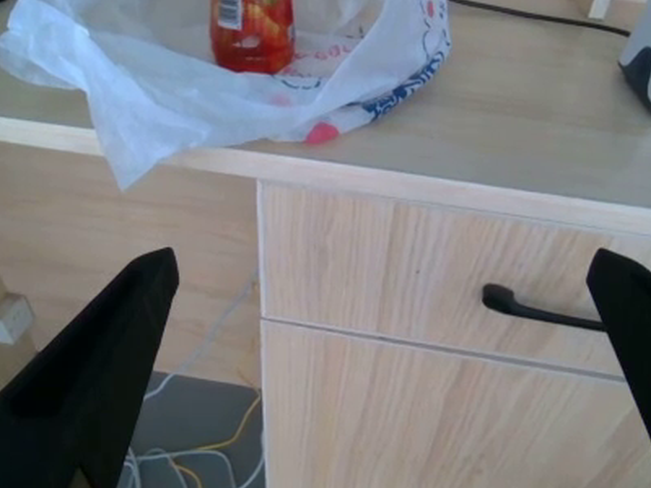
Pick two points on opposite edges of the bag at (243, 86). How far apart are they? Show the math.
Real size ≈ 25.1 cm
Edges: (43, 86), (422, 86)
Size in pixels = 422 − 43 = 379 px
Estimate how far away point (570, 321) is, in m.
0.37
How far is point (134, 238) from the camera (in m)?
1.06
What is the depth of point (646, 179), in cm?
35.3
